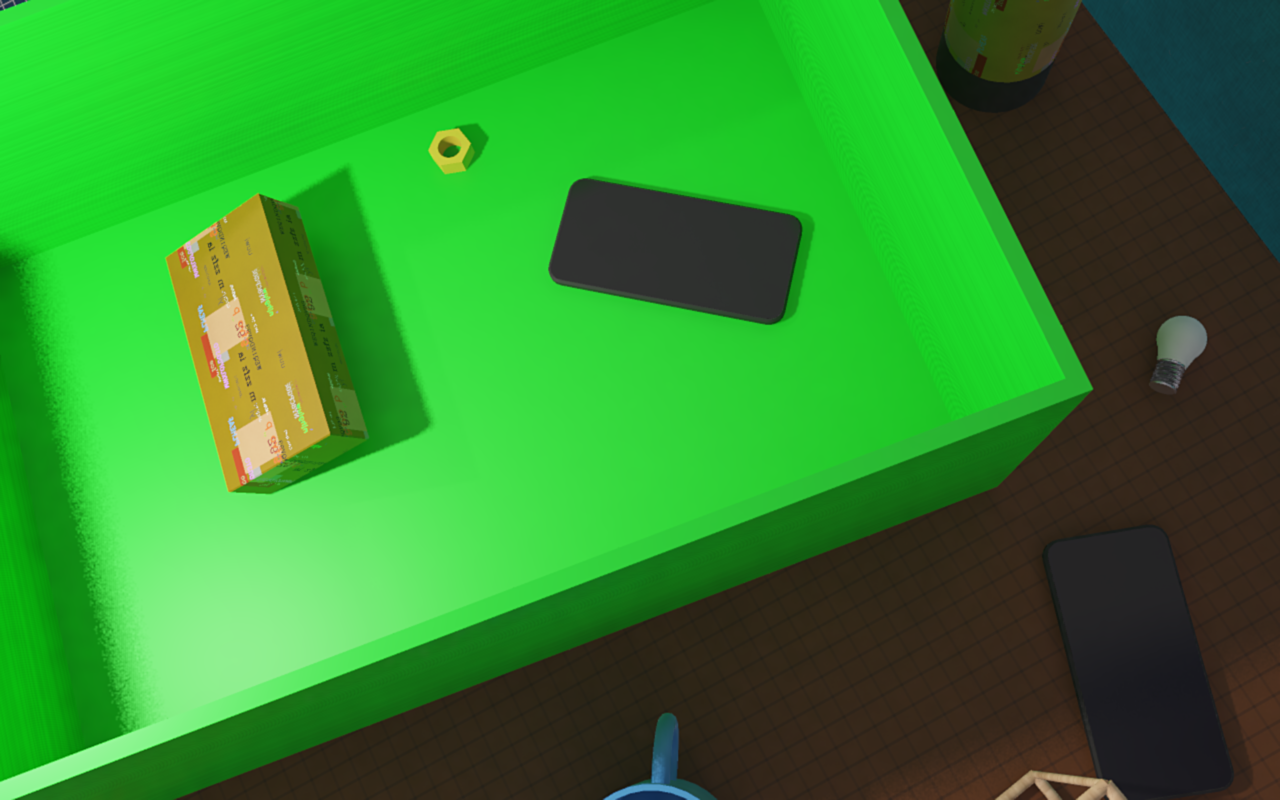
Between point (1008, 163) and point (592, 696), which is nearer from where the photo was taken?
point (592, 696)

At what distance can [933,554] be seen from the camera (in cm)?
74.3

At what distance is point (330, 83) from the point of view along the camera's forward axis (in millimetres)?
789

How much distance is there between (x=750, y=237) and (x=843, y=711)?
308 mm

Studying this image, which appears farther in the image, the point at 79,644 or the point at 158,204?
the point at 158,204

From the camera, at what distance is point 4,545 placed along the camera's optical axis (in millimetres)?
749

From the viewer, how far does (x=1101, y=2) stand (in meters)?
1.039

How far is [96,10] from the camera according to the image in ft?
2.159

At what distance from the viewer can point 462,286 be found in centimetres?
81.5

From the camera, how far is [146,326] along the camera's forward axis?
2.718ft

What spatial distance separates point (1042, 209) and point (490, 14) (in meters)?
0.384

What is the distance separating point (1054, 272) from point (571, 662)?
1.309ft

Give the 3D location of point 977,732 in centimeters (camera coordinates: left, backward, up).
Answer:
(-20.0, -71.3, -19.7)

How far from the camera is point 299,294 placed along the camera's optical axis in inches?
29.95

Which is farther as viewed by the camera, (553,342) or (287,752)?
(553,342)

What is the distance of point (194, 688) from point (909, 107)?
552 millimetres

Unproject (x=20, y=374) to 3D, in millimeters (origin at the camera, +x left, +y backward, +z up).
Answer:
(426, -827, 18)
